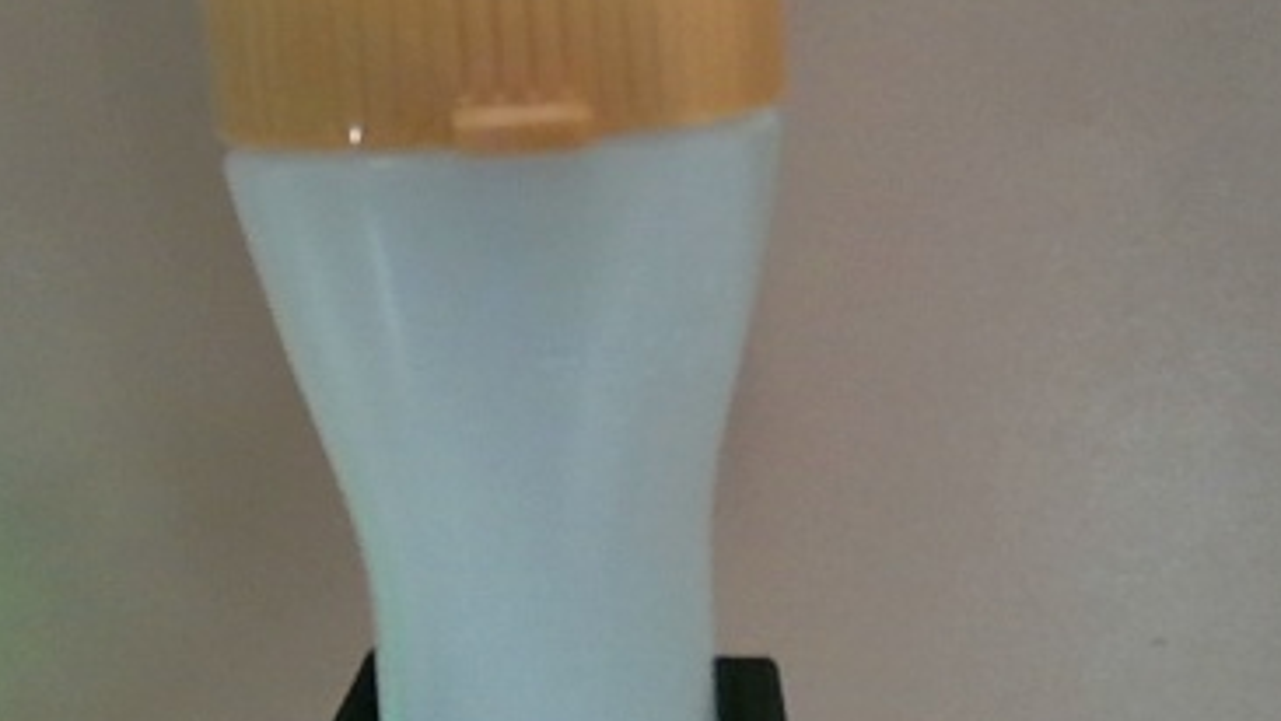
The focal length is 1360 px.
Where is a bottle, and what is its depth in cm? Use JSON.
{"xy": [498, 57], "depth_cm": 10.2}
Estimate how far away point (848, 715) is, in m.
0.408
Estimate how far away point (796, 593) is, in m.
0.385
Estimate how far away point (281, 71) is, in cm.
10.5
